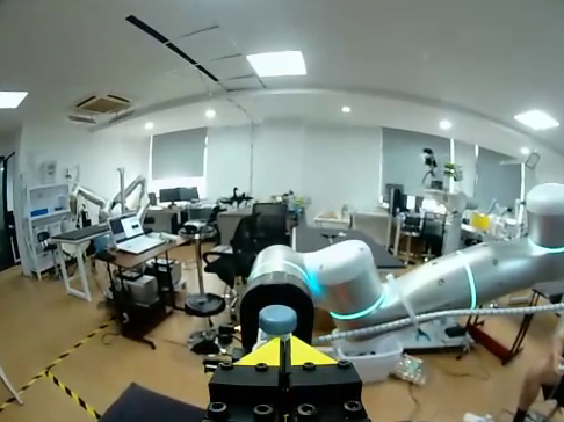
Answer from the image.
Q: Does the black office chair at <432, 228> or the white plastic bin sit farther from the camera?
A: I think the black office chair.
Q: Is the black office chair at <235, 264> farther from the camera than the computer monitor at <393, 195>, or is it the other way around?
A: The computer monitor, I'd say.
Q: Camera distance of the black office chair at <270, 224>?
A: It's roughly 2966mm from the lens.
